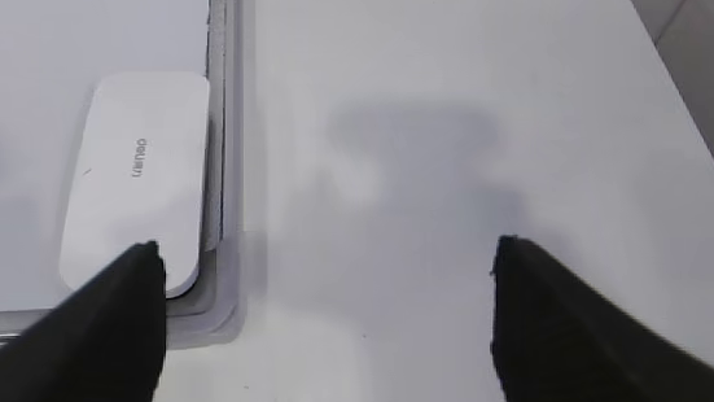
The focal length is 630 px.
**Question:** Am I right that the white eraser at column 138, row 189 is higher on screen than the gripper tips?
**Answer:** Yes.

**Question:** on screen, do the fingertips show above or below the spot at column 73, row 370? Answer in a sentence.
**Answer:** In the camera image, the fingertips are above the spot at column 73, row 370.

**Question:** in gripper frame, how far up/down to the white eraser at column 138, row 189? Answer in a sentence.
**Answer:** For the arm to point straight at the white eraser at column 138, row 189, its up/down shift in the gripper frame is 0.070 m down.

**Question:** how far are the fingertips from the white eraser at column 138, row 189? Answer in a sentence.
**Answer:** The gap from the gripper tips to the white eraser at column 138, row 189 is around 0.201 m.

